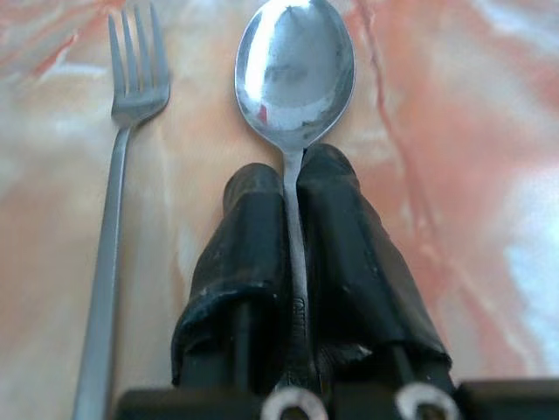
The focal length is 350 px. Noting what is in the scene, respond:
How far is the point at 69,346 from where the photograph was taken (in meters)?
0.09

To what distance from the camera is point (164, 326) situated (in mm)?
88

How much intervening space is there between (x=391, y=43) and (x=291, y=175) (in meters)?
0.07

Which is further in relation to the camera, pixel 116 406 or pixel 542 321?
pixel 542 321

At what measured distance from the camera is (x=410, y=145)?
0.11m

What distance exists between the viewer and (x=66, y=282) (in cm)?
9.4

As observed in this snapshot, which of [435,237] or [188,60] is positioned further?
[188,60]

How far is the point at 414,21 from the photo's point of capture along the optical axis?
0.13 m

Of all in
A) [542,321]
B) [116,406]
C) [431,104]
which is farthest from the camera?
[431,104]

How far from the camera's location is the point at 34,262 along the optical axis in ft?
0.32

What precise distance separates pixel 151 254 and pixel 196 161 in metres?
0.04

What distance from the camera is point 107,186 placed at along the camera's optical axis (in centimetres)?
10.8

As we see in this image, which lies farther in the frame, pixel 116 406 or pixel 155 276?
pixel 155 276

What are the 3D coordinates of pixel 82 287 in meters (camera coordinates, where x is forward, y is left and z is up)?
(0.093, 0.054, -0.021)

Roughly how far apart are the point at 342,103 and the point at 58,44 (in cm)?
12.4

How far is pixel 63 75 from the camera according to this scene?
0.14 m

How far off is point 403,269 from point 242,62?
92 millimetres

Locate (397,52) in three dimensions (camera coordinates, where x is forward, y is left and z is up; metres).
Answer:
(0.123, -0.041, 0.055)

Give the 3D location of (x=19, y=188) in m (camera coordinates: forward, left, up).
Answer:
(0.111, 0.084, 0.006)

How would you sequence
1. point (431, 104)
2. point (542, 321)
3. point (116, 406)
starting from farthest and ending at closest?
1. point (431, 104)
2. point (542, 321)
3. point (116, 406)

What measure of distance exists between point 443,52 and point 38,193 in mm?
144

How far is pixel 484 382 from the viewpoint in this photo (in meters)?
0.06
